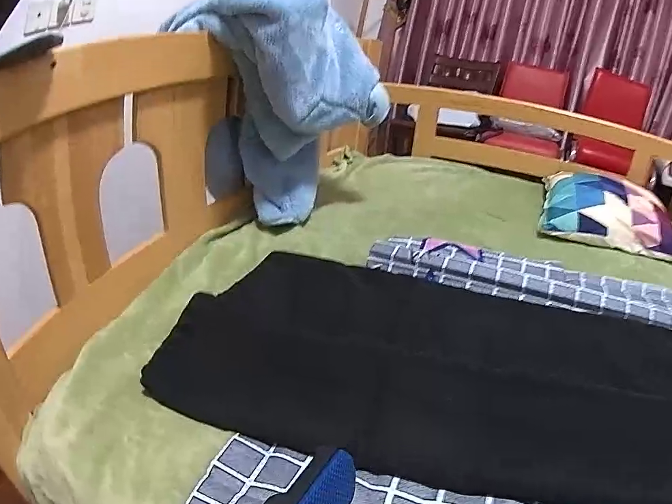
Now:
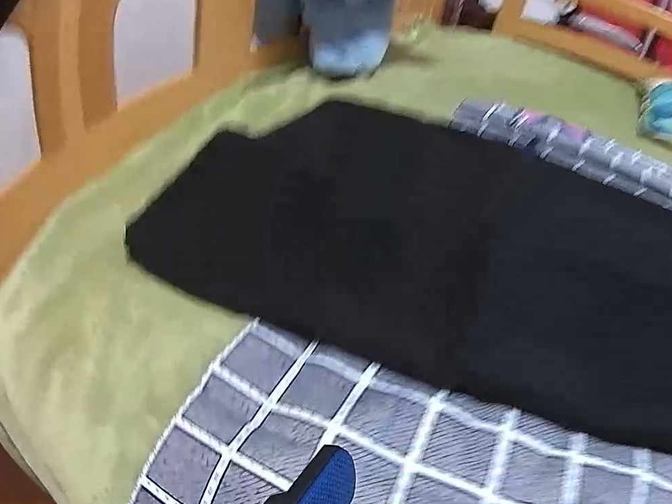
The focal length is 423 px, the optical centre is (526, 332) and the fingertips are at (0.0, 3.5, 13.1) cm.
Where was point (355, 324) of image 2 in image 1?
[301, 431]
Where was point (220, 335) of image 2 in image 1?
[216, 442]
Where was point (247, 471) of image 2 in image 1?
out of view
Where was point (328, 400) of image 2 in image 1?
[287, 478]
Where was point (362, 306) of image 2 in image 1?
[305, 419]
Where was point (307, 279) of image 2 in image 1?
[268, 404]
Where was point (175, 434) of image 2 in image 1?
[194, 501]
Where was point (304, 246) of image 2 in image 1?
[264, 380]
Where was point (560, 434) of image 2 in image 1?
[475, 499]
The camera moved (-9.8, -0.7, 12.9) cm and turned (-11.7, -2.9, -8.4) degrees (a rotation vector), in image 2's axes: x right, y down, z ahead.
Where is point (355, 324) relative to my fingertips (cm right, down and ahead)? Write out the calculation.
Match in image 1: (301, 431)
Lens distortion: too large to triangulate
Estimated depth: about 24.5 cm
Right of the camera: about -10.5 cm
Down from the camera: about -0.5 cm
From the fingertips = (right, down, depth) - fingertips = (-10.5, -0.5, 24.5) - (0.0, 3.5, 13.1) = (-10.5, -4.0, 11.4) cm
Is that point where the fingertips would close? no
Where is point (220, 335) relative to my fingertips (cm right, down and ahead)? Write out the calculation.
Match in image 1: (216, 442)
Lens distortion: too large to triangulate
Estimated depth: about 21.1 cm
Right of the camera: about -18.9 cm
Down from the camera: about 0.2 cm
From the fingertips = (right, down, depth) - fingertips = (-18.9, 0.2, 21.1) - (0.0, 3.5, 13.1) = (-18.9, -3.3, 8.0) cm
Is that point where the fingertips would close? no
